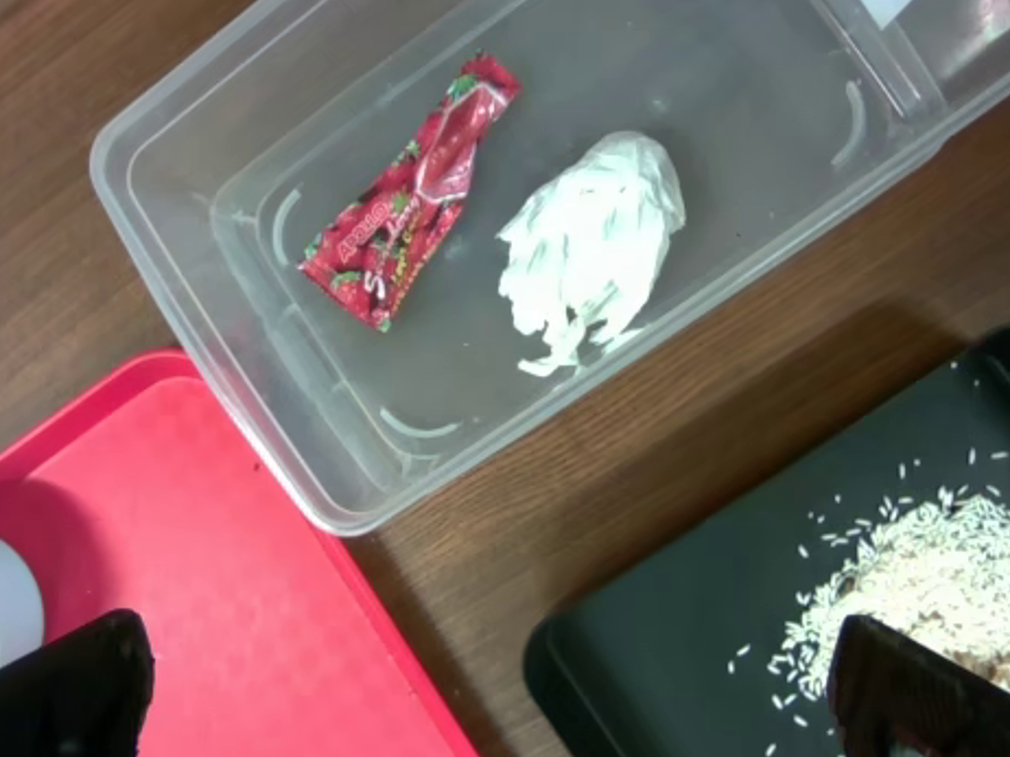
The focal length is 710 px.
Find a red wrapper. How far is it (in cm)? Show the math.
Location: (409, 198)
Endpoints: (335, 303), (518, 88)
Size in the image = sqrt((518 - 335)^2 + (303 - 88)^2) = 282 px
Actual size ≈ 13.5 cm
Depth = focal length * actual size / size in the image = 710 * 13.5 / 282 = 34.0 cm
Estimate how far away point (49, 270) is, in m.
0.384
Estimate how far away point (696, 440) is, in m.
0.343
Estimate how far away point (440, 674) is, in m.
0.357
